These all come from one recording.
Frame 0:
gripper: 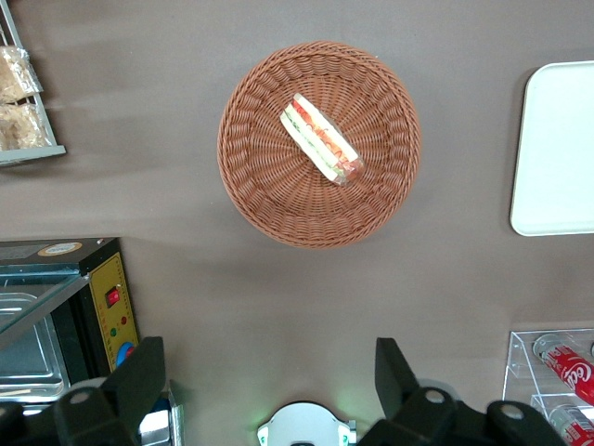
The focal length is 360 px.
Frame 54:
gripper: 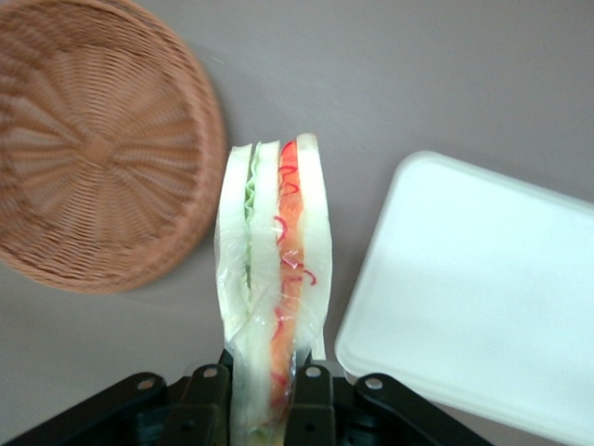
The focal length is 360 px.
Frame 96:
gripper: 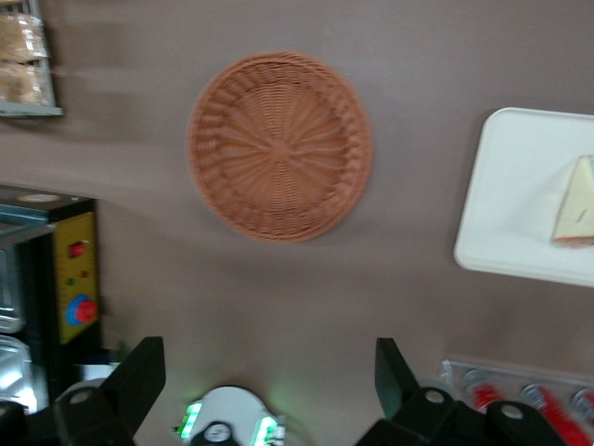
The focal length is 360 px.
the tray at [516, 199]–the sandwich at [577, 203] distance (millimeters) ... 93
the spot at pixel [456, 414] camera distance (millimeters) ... 99
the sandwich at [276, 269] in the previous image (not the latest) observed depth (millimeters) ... 146
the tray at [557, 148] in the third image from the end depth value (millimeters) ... 565
